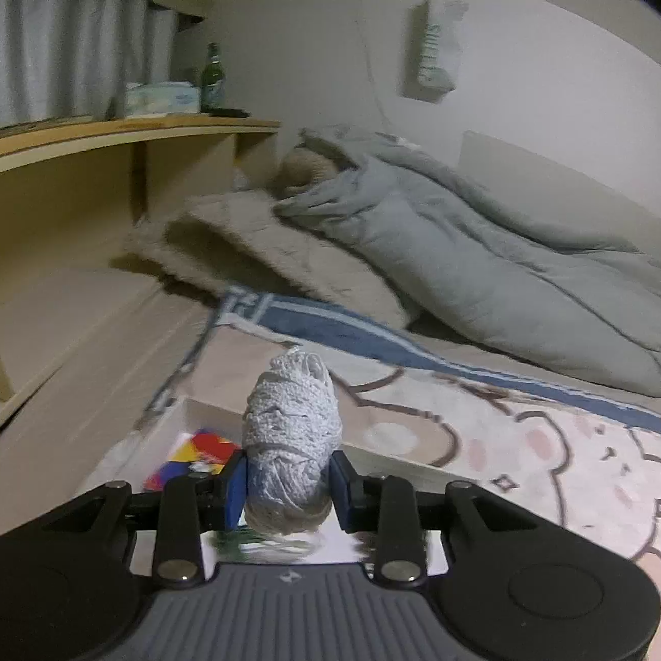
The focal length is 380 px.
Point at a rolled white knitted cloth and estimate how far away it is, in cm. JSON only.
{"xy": [293, 432], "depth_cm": 14.5}
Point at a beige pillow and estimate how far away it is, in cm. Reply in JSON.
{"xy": [280, 254], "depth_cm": 55.2}
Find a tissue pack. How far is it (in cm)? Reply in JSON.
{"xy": [160, 97], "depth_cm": 62.6}
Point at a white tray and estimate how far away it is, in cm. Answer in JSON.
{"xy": [392, 460], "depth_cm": 34.8}
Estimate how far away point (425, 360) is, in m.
0.553
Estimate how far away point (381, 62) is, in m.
0.816
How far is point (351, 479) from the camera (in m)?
0.118
